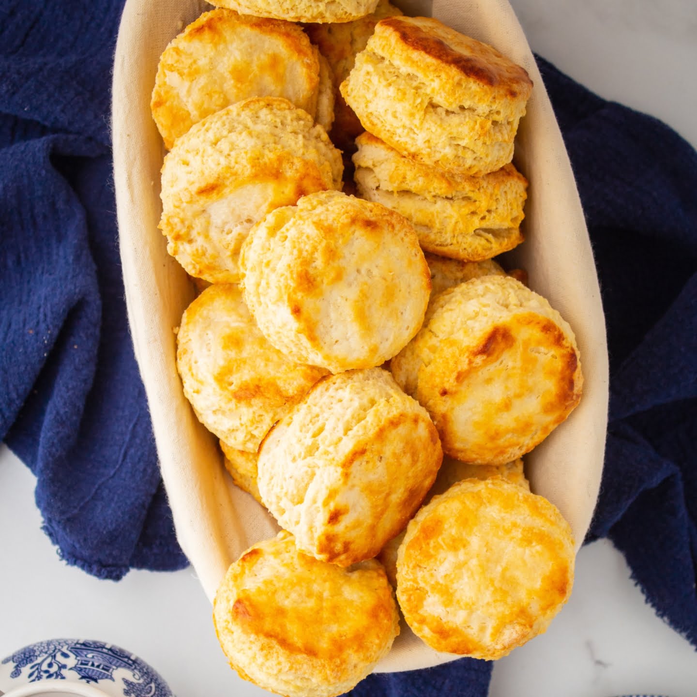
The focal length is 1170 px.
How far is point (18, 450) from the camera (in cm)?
51.2
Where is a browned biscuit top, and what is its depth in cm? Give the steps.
Location: (458, 53)
Opposite edges: (383, 20), (532, 86)
Size in pixels = √((532 − 383)² + (86 − 20)²) = 163 px
Physical size ≈ 5.4 cm
Distance = focal length × physical size ÷ size in pixels = 1170 × 5.4 ÷ 163 = 38.8 cm
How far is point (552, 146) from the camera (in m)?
0.41
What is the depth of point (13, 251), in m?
0.51
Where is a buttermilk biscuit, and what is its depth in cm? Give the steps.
Location: (348, 465)
Opposite edges: (299, 548), (396, 383)
Size in pixels = √((396 − 299)² + (548 − 383)²) = 191 px
Physical size ≈ 6.2 cm
Distance = focal length × physical size ÷ size in pixels = 1170 × 6.2 ÷ 191 = 38.0 cm
